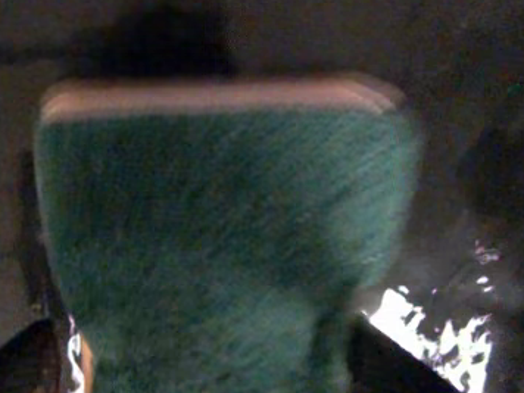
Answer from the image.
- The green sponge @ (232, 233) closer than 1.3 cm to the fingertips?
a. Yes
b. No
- b
